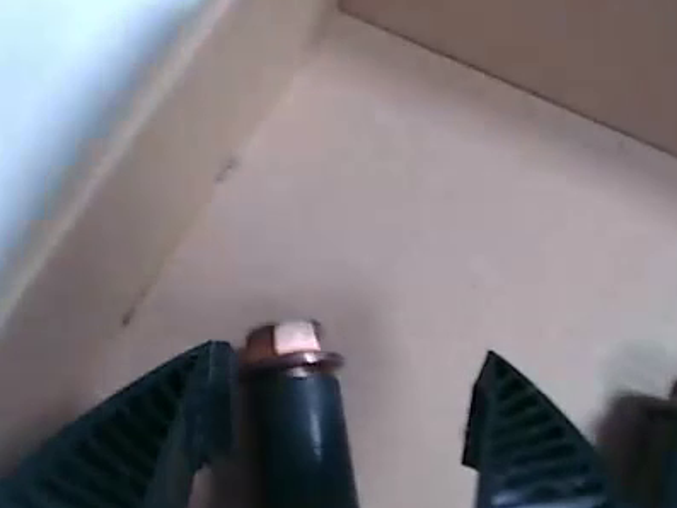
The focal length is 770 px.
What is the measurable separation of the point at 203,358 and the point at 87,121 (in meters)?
0.09

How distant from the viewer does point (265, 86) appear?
174 mm

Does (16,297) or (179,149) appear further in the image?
(179,149)

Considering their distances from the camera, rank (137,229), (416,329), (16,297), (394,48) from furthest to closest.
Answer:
(394,48), (416,329), (137,229), (16,297)

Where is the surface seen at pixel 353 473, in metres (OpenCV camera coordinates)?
(0.003, 0.043, 0.152)

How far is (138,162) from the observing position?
131 millimetres

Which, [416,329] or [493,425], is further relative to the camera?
[416,329]

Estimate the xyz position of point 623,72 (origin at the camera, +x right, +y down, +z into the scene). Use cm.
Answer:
(6.4, -4.1, 18.1)

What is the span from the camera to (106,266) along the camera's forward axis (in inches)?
5.36

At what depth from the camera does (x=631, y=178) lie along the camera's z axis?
18.7 cm

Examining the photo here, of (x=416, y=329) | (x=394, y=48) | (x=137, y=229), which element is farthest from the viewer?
(x=394, y=48)

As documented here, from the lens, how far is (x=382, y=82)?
192 mm

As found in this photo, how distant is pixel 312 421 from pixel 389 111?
8.5 centimetres

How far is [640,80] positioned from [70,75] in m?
0.14

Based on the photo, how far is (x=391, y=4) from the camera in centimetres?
19.3

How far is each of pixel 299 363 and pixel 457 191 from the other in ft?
0.21

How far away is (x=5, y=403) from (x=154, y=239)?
4.5 centimetres

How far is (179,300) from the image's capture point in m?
0.16

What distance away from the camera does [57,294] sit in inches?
4.80

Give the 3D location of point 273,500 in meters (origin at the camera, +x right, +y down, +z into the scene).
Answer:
(-0.011, 0.043, 0.133)

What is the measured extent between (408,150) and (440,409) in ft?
0.20

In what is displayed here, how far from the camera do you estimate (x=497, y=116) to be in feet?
0.62
